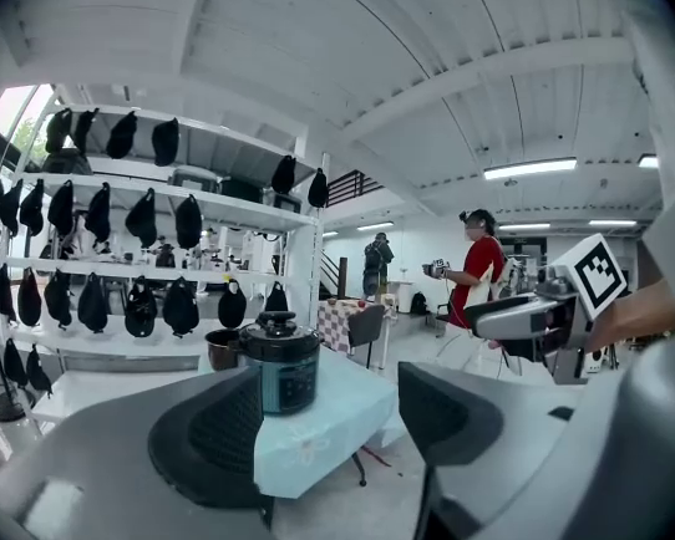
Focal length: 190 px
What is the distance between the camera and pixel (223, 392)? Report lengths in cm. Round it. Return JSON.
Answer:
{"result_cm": 6}
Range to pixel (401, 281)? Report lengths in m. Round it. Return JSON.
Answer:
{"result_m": 4.32}
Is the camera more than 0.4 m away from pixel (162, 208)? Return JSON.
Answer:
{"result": true}
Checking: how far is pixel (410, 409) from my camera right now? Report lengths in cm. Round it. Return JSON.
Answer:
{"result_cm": 7}
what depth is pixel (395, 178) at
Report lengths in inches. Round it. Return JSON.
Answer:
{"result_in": 117}
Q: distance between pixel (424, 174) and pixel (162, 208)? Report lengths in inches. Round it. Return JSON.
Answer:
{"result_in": 141}
